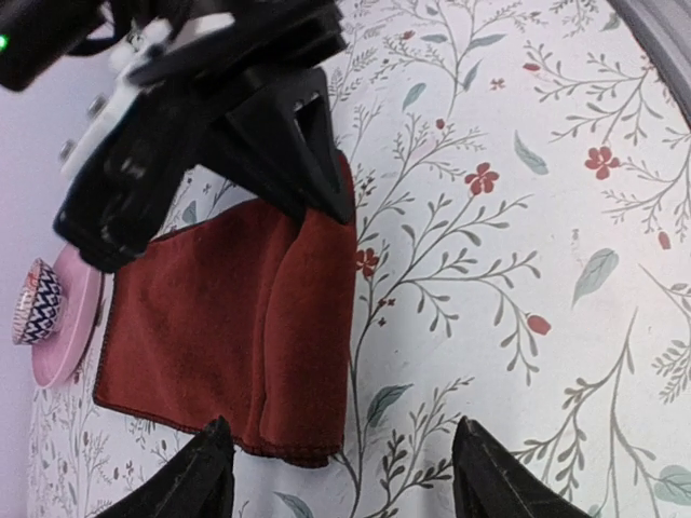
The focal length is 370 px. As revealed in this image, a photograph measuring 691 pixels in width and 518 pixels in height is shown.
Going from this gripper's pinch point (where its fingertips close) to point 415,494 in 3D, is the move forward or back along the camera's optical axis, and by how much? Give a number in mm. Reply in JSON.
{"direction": "forward", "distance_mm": 38}

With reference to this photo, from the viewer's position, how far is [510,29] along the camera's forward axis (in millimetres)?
202

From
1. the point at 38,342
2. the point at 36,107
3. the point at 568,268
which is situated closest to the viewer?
the point at 568,268

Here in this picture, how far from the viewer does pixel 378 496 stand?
0.14 meters

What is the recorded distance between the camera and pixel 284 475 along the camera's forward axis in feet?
0.54

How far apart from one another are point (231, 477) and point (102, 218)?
0.08m

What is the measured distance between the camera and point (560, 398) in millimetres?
120

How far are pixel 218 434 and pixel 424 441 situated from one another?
0.308 feet

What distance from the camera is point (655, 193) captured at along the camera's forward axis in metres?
0.12

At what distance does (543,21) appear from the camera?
0.627ft

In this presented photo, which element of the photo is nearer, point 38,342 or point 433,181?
point 433,181

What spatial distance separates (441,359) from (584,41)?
0.689 feet

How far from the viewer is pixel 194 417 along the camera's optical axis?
0.19 meters

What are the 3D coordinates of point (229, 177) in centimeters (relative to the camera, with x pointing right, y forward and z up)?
(-5.1, 15.9, 3.4)

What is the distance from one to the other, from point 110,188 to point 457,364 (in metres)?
0.14

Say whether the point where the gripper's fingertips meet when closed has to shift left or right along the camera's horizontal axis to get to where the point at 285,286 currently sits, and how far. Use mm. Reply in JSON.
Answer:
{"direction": "left", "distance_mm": 26}

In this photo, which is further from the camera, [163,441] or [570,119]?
[163,441]

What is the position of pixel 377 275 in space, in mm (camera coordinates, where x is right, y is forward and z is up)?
(18, 184, -11)

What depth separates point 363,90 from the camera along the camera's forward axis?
247mm

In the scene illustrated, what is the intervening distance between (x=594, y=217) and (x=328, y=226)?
0.409ft

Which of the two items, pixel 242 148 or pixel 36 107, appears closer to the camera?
pixel 242 148

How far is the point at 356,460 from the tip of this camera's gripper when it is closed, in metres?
0.07

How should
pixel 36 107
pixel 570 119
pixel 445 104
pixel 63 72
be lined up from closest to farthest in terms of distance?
1. pixel 570 119
2. pixel 445 104
3. pixel 36 107
4. pixel 63 72

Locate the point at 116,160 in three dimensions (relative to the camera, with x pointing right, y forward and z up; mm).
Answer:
(-50, 70, 21)

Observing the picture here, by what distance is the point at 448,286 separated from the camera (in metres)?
0.16

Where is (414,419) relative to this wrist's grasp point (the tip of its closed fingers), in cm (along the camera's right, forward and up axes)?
(3.1, 5.3, -2.0)

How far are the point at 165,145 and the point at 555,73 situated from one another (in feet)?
0.68
